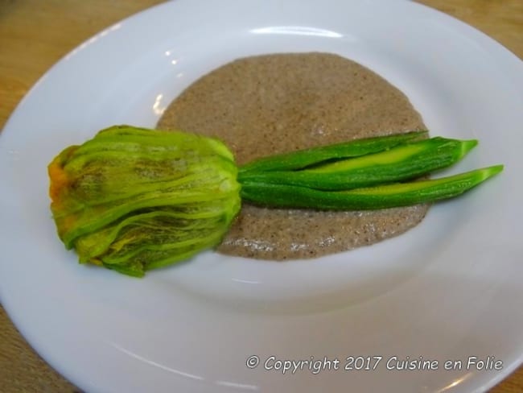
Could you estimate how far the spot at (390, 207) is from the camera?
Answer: 31.8 centimeters
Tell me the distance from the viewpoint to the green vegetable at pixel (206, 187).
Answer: 30.2 centimeters
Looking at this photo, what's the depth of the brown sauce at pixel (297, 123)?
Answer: 34.8 centimeters
